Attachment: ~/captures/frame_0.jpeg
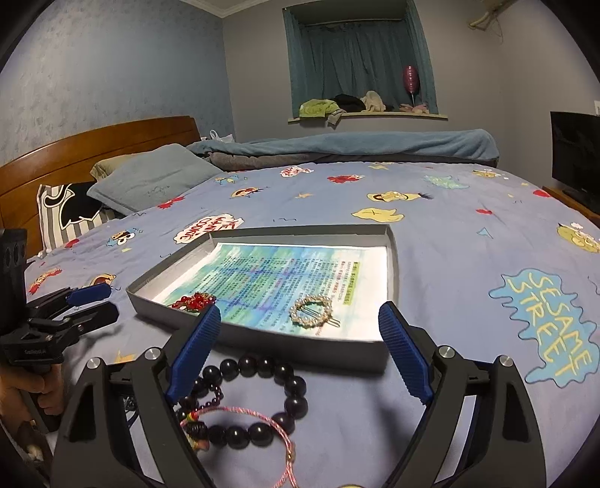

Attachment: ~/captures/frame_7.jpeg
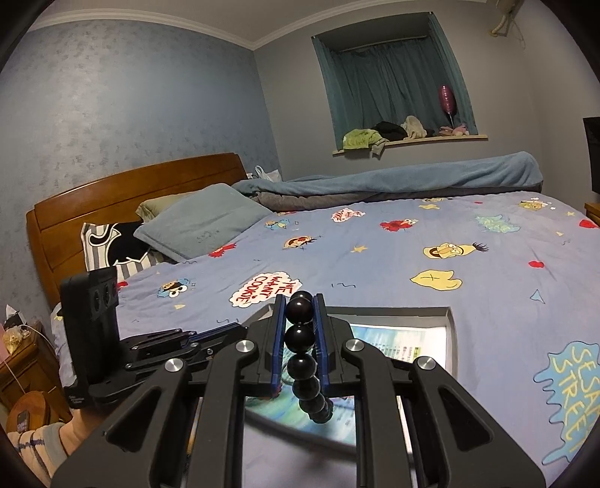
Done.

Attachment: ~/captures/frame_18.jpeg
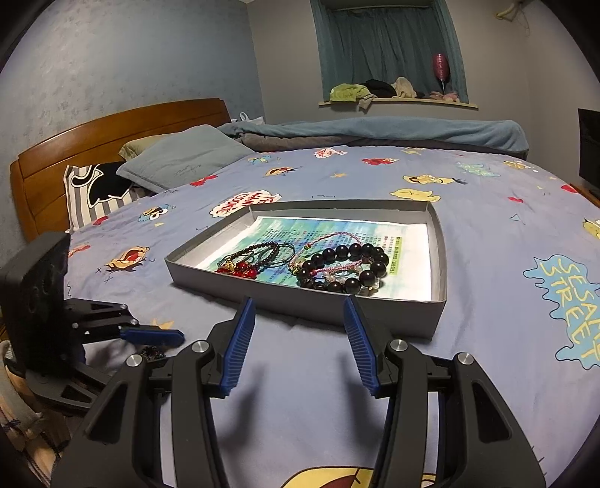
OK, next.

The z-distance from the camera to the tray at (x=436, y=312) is 0.120 m.
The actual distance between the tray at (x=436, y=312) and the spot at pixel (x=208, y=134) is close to 1.392 m.
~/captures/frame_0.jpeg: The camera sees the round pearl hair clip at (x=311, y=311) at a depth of 0.210 m.
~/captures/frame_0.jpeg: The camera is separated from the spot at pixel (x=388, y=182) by 0.642 m.
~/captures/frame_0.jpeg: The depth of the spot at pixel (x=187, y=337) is 0.082 m.
